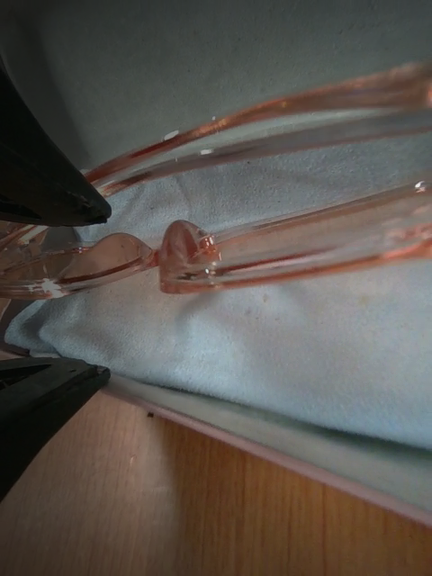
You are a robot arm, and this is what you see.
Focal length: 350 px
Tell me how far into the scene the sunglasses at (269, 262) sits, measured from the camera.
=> 3.4 inches.
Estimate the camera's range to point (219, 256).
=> 3.8 inches.
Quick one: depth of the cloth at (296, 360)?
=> 3.1 inches.
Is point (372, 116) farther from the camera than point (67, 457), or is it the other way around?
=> Point (67, 457).
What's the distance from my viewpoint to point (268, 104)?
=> 3.8 inches.
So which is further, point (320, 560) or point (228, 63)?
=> Point (228, 63).
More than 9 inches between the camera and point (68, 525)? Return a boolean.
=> False
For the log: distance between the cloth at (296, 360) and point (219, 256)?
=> 1.4 inches.
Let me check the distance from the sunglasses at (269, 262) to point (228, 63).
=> 2.3 inches.
